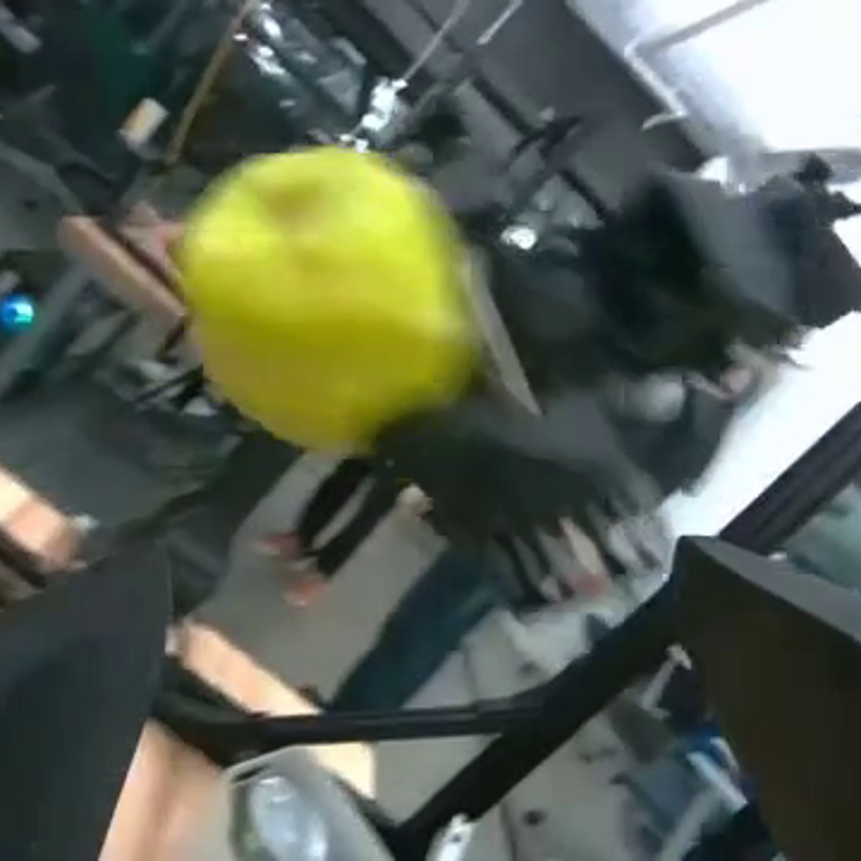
Say whether the apple at <319, 302> is less than 10 centimetres from the pincer tips.
Yes
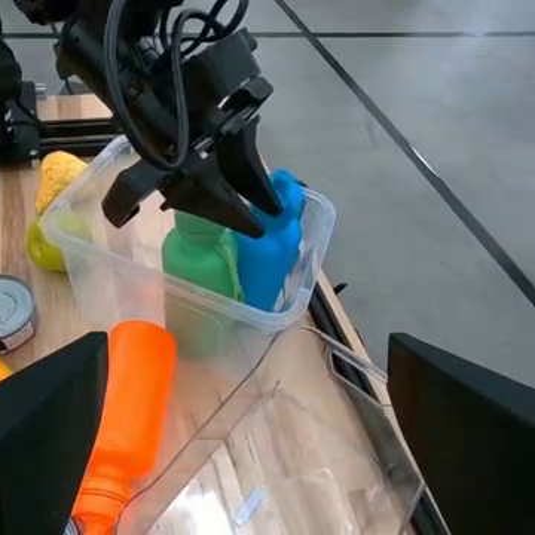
Say whether the green bottle at <201, 260> is less than 70 centimetres from the pincer tips.
Yes
